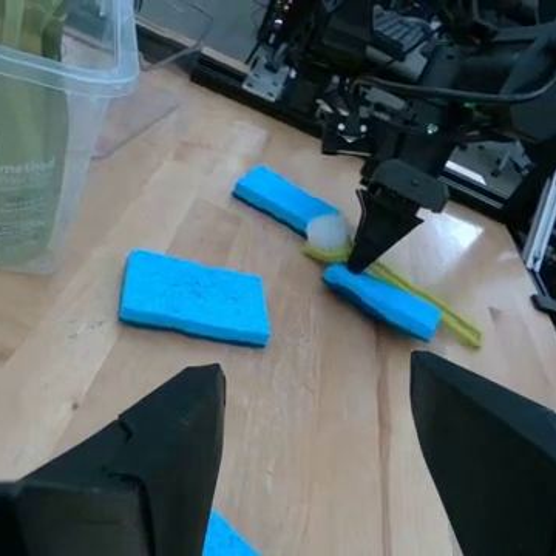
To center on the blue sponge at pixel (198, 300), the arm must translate left.
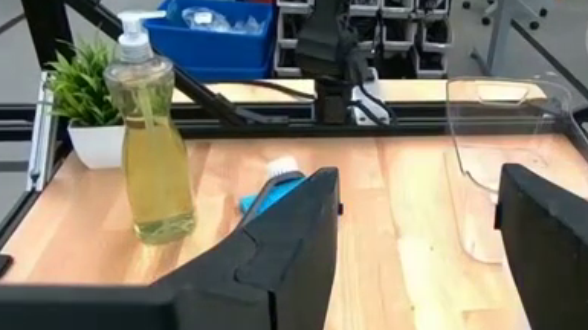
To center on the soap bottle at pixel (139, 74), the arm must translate left.
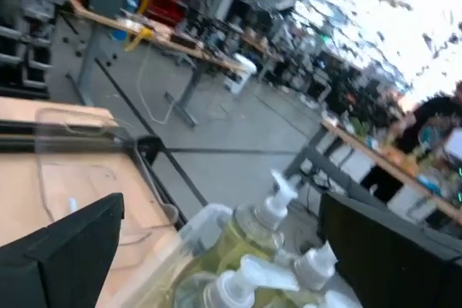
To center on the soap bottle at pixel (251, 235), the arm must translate right.
